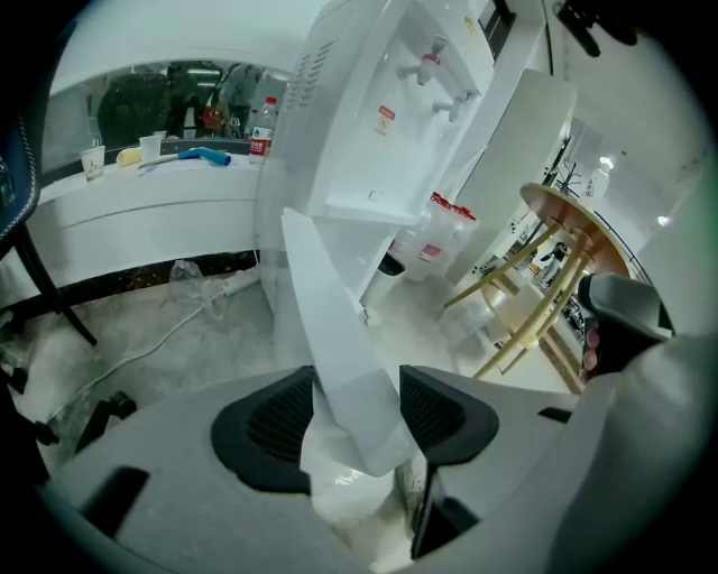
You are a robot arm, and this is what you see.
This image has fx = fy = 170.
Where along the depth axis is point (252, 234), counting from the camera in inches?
21.0 inches.
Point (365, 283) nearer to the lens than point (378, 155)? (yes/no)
No.
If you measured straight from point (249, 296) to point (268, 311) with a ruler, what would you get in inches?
3.7 inches.
